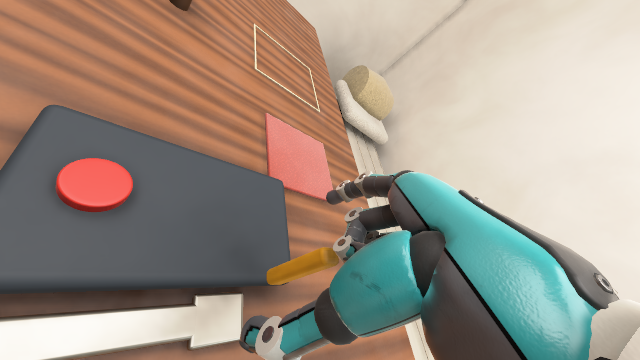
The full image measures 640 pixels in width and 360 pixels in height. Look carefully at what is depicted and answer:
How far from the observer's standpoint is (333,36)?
1.71 metres

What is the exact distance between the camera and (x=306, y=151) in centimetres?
29.8

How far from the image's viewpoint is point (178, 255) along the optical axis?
4.83 inches

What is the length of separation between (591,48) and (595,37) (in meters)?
0.06

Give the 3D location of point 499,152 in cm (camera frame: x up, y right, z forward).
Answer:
(14.9, 97.3, 125.0)

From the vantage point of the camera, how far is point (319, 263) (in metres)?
0.11

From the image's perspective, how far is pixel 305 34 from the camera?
554mm

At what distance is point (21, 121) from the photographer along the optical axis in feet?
0.40

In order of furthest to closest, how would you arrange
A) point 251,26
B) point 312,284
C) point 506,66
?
point 506,66 → point 251,26 → point 312,284

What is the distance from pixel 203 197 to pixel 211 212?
0.036 ft

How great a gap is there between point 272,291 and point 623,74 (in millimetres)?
1685

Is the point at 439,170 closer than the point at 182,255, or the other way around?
the point at 182,255

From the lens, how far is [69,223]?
0.326 feet

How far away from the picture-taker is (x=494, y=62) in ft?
4.58

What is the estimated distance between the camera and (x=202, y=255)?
13.1 centimetres

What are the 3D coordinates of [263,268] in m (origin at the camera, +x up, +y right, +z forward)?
(-0.059, -0.038, 0.154)

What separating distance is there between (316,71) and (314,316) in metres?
0.50

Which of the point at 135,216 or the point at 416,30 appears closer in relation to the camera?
the point at 135,216

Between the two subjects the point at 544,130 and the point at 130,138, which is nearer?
the point at 130,138

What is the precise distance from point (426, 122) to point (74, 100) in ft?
5.73

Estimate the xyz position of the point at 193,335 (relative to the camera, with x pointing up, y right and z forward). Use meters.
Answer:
(-0.084, -0.069, 0.125)

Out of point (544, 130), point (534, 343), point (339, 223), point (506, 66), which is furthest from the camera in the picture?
point (506, 66)

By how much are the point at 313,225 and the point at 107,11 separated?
0.848ft
